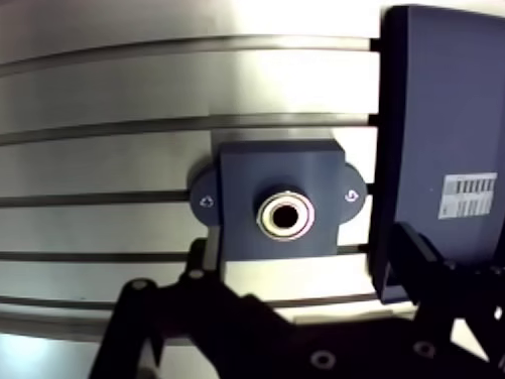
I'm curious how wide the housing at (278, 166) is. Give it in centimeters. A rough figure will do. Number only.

8

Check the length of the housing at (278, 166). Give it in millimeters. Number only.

119

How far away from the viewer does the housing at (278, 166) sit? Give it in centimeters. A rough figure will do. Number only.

23

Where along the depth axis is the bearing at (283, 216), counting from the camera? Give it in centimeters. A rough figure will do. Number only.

24

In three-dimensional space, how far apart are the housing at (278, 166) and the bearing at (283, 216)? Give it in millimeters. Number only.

32

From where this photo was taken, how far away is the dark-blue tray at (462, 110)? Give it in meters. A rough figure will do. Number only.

0.23

